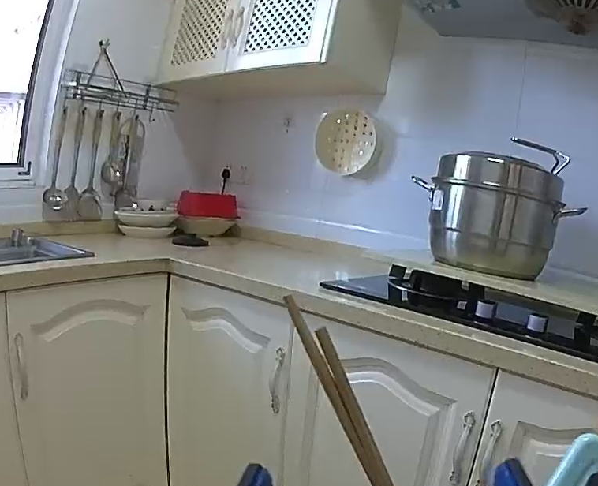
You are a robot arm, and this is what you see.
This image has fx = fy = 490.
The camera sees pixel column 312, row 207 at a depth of 1.622 meters.
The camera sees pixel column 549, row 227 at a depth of 0.902 meters.
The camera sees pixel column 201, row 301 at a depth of 1.100 meters.
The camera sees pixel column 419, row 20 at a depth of 1.380 meters.
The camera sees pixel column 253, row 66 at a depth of 1.377 meters.
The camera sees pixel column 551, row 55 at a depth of 1.137 meters.
